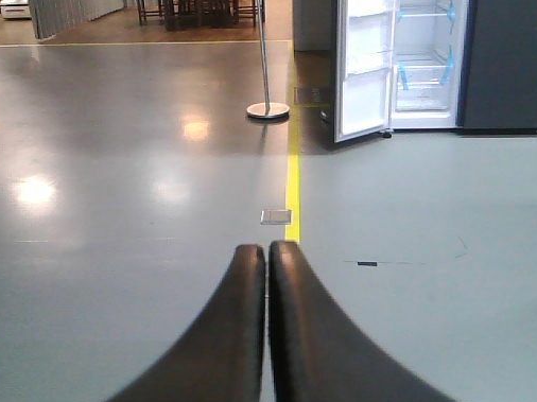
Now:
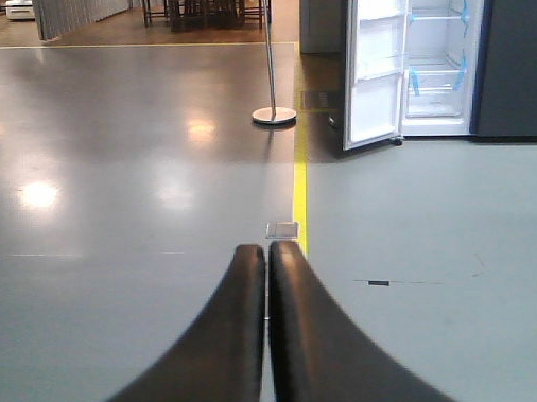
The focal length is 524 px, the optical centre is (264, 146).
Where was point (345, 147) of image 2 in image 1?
[336, 140]
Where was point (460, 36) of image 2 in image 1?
[446, 33]
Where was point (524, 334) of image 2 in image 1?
[502, 308]
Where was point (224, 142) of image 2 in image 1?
[219, 136]
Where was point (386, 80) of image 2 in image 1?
[376, 74]
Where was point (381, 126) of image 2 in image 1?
[371, 119]
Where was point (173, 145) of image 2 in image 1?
[170, 139]
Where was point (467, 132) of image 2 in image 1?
[454, 124]
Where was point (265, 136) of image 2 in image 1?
[259, 130]
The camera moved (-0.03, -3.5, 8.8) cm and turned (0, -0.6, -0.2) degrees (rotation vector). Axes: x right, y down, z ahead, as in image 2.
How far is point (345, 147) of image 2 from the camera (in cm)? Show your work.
Same point in image 1: (336, 140)
Lens distortion: small
With the camera's turn undone = (336, 140) rotated by (0, 0.6, 0.2) degrees = (342, 140)
Parallax in y = 140 − 147 = -7 px, too small to triangulate
Estimated depth ≈ 246.0 cm
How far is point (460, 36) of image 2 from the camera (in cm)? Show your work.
Same point in image 1: (446, 33)
Lens distortion: small
With the camera's turn undone = (446, 33) rotated by (0, 0.6, 0.2) degrees = (453, 33)
Parallax in x = 453 − 460 = -7 px, too small to triangulate
Estimated depth ≈ 271.0 cm
